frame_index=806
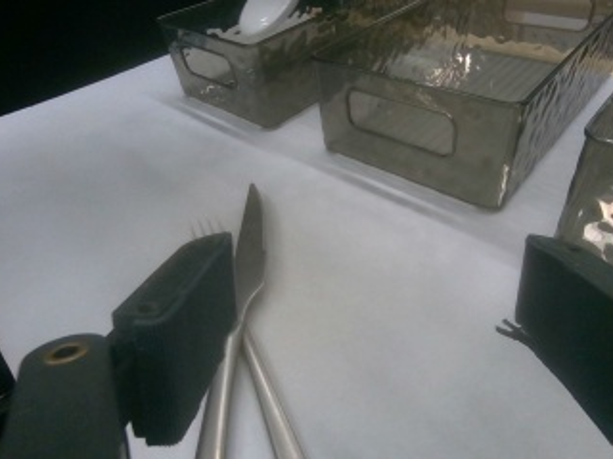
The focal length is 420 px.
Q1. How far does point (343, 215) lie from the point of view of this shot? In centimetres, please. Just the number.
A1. 28.0

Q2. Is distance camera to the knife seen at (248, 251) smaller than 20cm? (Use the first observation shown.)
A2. Nope.

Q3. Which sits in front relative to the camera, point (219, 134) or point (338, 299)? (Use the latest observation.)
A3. point (338, 299)

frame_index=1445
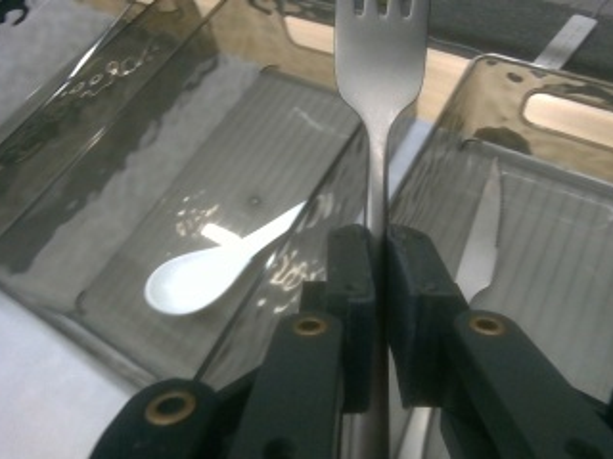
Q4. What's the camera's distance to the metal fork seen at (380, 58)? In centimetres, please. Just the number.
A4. 11.2

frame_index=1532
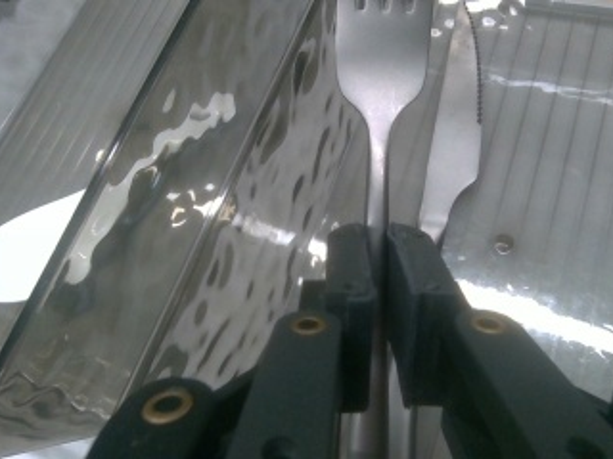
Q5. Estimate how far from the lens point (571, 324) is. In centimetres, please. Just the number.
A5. 14.4

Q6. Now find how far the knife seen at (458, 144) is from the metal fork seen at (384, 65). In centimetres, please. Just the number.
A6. 8.5

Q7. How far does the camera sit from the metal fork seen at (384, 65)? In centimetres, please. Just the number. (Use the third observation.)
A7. 10.7

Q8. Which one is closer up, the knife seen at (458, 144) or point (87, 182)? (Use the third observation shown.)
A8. knife seen at (458, 144)

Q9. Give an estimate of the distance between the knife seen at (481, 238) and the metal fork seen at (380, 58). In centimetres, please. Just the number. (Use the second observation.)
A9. 18.7

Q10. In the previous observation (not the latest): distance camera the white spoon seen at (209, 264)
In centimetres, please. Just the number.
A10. 27.8

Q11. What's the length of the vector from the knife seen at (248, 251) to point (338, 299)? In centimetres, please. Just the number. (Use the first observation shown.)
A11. 6.2

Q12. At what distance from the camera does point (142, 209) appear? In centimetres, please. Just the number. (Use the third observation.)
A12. 13.5

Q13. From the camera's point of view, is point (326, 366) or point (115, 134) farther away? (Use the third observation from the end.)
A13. point (115, 134)

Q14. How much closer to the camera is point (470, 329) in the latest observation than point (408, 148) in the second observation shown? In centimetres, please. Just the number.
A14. 24.2

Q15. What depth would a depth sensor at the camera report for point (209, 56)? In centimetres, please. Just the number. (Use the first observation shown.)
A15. 37.5

